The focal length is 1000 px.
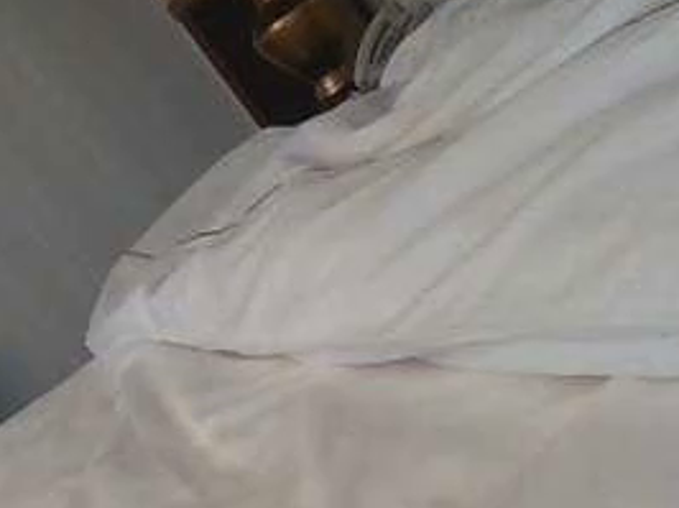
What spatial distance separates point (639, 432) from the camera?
0.379 meters

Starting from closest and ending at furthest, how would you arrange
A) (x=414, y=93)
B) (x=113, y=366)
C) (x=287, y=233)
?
(x=287, y=233) → (x=414, y=93) → (x=113, y=366)

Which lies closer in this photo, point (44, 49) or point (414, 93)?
point (414, 93)

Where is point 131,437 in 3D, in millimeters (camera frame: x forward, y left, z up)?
(834, 177, -157)

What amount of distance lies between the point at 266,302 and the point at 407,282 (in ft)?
0.650

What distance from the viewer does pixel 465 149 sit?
1.867 ft

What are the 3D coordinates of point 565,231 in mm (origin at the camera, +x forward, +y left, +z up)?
(442, -93, 9)

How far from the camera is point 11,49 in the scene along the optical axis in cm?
340.3

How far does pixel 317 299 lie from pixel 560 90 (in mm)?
206

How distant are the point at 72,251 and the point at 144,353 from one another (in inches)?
97.67

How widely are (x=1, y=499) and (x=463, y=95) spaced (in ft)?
1.725

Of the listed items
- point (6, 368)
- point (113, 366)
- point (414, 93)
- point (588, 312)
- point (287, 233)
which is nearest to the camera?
point (588, 312)

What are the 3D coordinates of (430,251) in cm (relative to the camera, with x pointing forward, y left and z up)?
(54.5, -4.6, 0.0)

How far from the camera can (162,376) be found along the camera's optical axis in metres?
0.949

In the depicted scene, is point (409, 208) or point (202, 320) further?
point (202, 320)

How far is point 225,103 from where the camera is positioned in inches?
144.71

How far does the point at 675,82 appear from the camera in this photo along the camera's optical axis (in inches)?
17.50

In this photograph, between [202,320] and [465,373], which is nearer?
[465,373]

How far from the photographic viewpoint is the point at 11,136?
3.389 meters

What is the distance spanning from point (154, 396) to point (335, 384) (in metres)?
0.335

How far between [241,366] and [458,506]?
1.384 feet

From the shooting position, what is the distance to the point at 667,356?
37.6 centimetres

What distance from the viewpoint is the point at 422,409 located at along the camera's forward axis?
52.7 centimetres
